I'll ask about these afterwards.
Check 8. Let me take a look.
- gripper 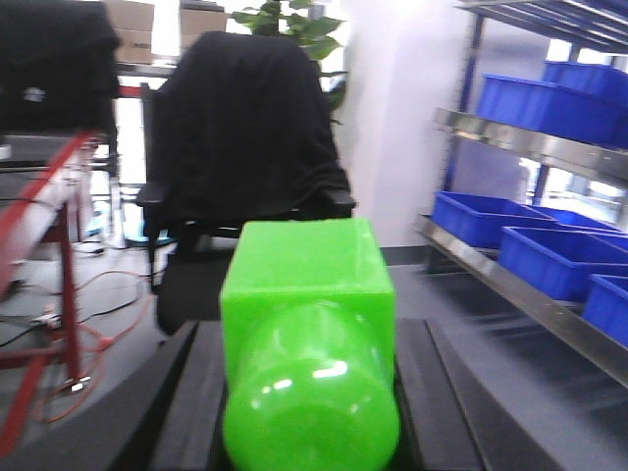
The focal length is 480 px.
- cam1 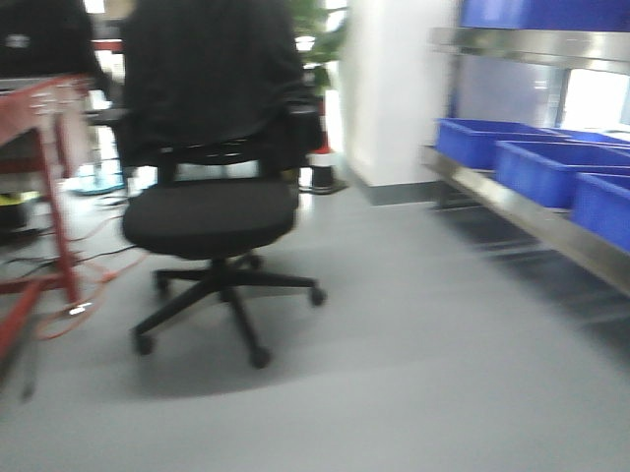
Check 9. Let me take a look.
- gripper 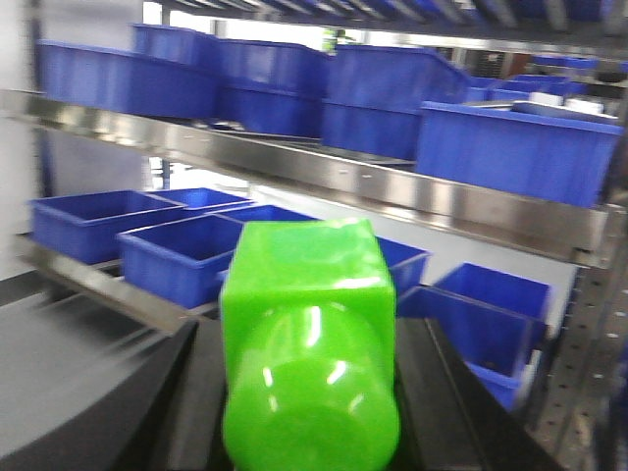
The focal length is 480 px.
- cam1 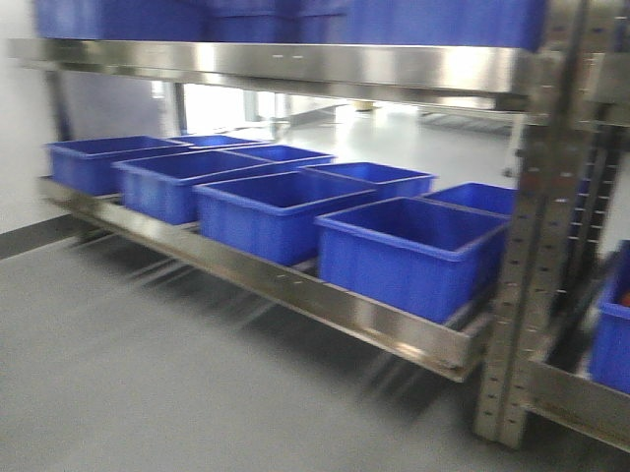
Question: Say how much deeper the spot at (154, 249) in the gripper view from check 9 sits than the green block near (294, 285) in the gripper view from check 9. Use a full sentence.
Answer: The additional distance from the camera to the spot at (154, 249) in the gripper view from check 9, beyond the green block near (294, 285) in the gripper view from check 9, is 1.405 m.

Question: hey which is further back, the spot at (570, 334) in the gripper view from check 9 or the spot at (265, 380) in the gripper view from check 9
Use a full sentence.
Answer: Out of the spot at (570, 334) in the gripper view from check 9 and the spot at (265, 380) in the gripper view from check 9, the one further from the camera is the spot at (570, 334) in the gripper view from check 9.

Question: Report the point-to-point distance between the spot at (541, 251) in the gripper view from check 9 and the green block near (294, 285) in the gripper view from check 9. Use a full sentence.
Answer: The distance separating the spot at (541, 251) in the gripper view from check 9 and the green block near (294, 285) in the gripper view from check 9 is roughly 0.934 m.

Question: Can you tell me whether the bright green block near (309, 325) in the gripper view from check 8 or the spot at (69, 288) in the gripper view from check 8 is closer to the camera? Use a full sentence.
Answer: Checking the bright green block near (309, 325) in the gripper view from check 8 against the spot at (69, 288) in the gripper view from check 8, the one with less depth is the bright green block near (309, 325) in the gripper view from check 8.

